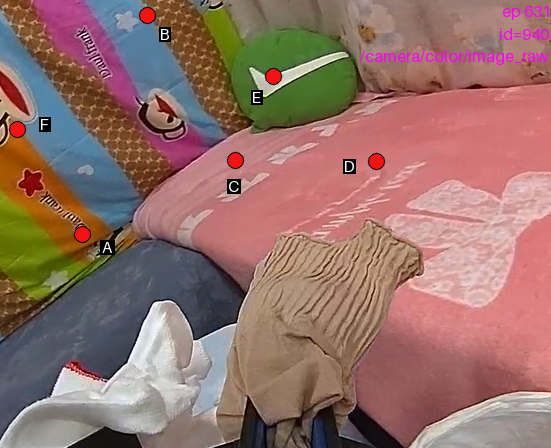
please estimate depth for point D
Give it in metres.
Approximately 0.824 metres
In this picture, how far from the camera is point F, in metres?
Approximately 0.984 metres
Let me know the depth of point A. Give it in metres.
Approximately 1.131 metres
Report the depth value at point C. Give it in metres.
Approximately 1.207 metres
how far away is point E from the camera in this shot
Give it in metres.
Approximately 1.277 metres
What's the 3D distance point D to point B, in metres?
Approximately 0.770 metres
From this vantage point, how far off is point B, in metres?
Approximately 1.153 metres
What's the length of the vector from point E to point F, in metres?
Approximately 0.690 metres
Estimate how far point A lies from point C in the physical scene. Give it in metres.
Approximately 0.435 metres
